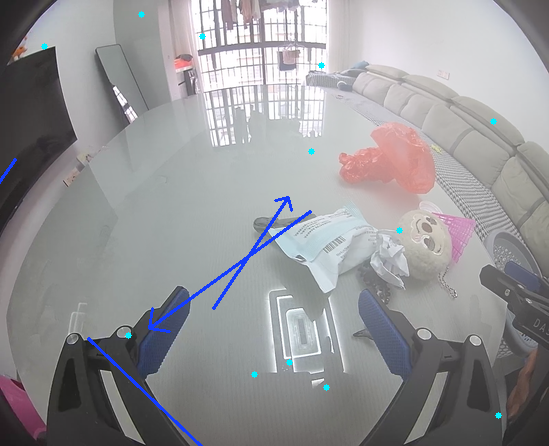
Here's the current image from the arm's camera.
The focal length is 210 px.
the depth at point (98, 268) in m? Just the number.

0.192

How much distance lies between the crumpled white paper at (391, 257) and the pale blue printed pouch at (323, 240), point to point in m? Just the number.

0.059

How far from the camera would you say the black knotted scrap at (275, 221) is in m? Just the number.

0.211

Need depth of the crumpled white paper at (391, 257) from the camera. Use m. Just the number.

0.150

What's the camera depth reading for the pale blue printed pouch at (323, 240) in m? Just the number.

0.165

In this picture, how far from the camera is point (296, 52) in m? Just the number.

2.275

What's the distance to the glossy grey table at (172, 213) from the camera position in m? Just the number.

0.251

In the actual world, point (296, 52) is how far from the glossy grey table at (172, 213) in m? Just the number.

3.322

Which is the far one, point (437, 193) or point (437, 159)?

point (437, 159)

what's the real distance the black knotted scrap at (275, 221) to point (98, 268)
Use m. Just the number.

0.229

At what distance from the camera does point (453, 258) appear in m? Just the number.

0.167

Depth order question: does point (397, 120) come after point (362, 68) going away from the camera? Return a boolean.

false

